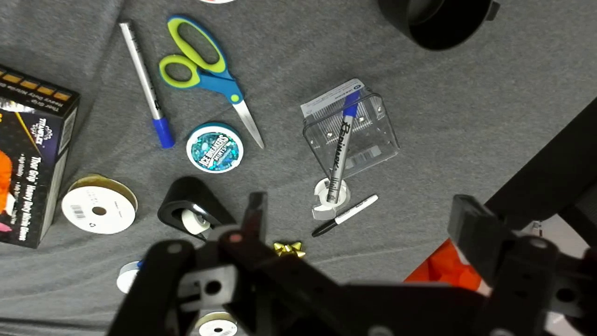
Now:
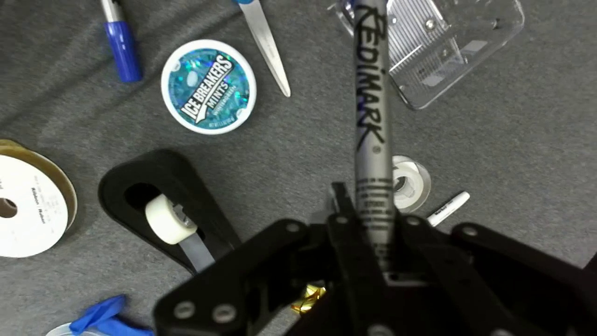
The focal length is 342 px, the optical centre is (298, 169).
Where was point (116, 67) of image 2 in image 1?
[159, 140]
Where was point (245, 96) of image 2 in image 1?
[236, 154]
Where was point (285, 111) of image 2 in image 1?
[261, 155]
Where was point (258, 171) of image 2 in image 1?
[245, 186]
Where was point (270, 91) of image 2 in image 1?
[252, 145]
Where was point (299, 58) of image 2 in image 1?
[270, 128]
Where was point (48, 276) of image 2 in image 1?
[122, 239]
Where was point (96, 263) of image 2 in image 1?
[150, 233]
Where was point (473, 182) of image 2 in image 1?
[381, 189]
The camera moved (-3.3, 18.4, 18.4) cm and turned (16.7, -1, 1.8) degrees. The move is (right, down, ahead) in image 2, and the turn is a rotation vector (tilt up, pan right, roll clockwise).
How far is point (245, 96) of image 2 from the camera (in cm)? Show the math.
Same point in image 1: (236, 154)
Lens distortion: small
Corrected for the turn = (236, 154) rotated by (-16.7, 1, -1.8) degrees = (242, 257)
Parallax in y = 257 - 96 = 161 px
Pixels from centre = 257 - 169 = 88 px
Depth = (focal length * move down - pixels from centre * move ahead) / parallax = (342 * 18.4 - 88 * 18.4) / 161 = (6292.8 - 1619.2) / 161 = 4673.6 / 161 = 29.0 cm
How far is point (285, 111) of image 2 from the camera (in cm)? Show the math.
Same point in image 1: (261, 155)
Lens distortion: small
Corrected for the turn = (261, 155) rotated by (-16.7, 1, -1.8) degrees = (267, 258)
Parallax in y = 258 - 111 = 147 px
Pixels from centre = 258 - 169 = 89 px
Depth = (focal length * move down - pixels from centre * move ahead) / parallax = (342 * 18.4 - 89 * 18.4) / 147 = (6292.8 - 1637.6) / 147 = 4655.2 / 147 = 31.7 cm
